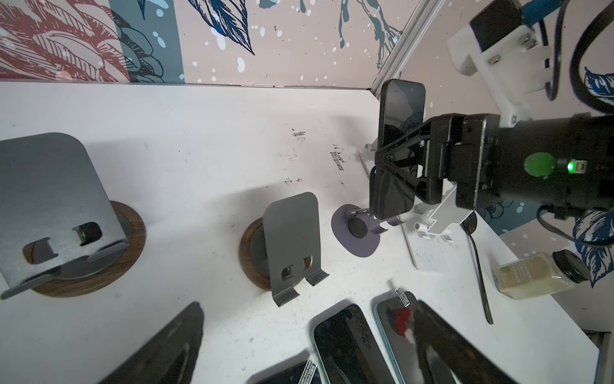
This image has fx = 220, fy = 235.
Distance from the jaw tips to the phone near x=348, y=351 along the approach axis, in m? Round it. Roughly 0.07 m ahead of the tips.
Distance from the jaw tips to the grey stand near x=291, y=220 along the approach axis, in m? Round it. Roughly 0.12 m ahead of the tips.
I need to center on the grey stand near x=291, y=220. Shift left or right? From what I can see, left.
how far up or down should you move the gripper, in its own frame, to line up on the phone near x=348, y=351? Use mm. It's 168 mm down.
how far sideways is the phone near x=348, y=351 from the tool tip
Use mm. Just about 49 mm right.
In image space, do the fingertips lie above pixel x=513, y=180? No.
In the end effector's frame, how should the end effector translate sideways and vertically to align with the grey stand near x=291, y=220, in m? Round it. Shift 0.01 m left and 0.04 m down.
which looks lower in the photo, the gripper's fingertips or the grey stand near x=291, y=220 In the photo, the gripper's fingertips appear lower than the grey stand near x=291, y=220.
